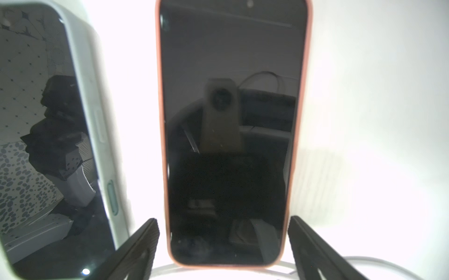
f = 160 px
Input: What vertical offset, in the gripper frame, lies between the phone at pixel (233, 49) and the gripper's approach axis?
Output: Up by 4 inches.
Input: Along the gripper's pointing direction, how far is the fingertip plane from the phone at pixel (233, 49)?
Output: 1 inch.
